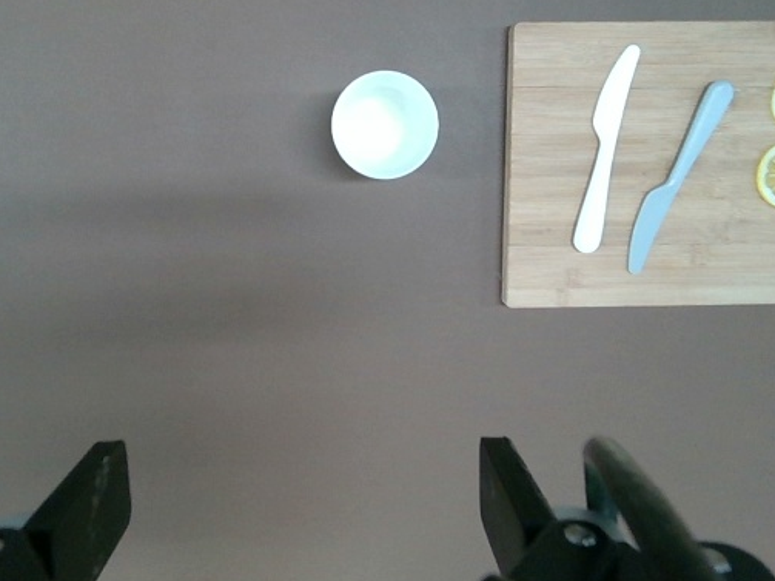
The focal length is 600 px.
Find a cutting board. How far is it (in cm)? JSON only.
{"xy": [728, 250], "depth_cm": 51.1}
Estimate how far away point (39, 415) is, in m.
0.535
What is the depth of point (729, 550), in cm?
9.6
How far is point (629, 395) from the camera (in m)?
0.540
